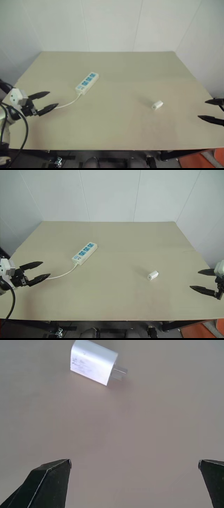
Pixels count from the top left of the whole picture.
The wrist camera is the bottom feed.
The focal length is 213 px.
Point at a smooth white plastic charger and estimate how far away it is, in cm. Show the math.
Pixel: (93, 361)
Opposite edges: (90, 379), (104, 347)
Size in pixels = sqrt((104 - 90)^2 + (379 - 347)^2) = 35 px
Real size ≈ 3.8 cm
Depth = focal length * real size / size in pixels = 213 * 3.8 / 35 = 23.1 cm
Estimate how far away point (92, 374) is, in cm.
23.8
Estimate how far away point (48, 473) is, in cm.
7.6
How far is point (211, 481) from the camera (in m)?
0.094
